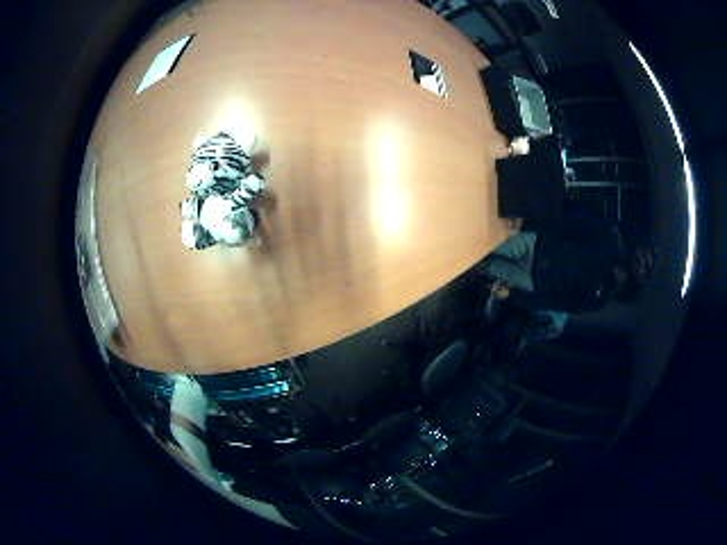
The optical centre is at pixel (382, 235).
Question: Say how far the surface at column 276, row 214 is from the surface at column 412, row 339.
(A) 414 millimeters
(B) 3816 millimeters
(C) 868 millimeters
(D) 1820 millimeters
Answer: (D) 1820 millimeters

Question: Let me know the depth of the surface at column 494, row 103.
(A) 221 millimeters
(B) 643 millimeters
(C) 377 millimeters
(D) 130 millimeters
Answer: (B) 643 millimeters

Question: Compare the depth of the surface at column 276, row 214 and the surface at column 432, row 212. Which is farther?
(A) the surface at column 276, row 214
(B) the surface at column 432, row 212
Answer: (B) the surface at column 432, row 212

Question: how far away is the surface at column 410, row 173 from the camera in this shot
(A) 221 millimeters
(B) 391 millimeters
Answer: (B) 391 millimeters

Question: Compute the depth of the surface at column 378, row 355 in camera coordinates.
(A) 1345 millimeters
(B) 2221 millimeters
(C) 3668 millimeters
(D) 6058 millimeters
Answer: (A) 1345 millimeters

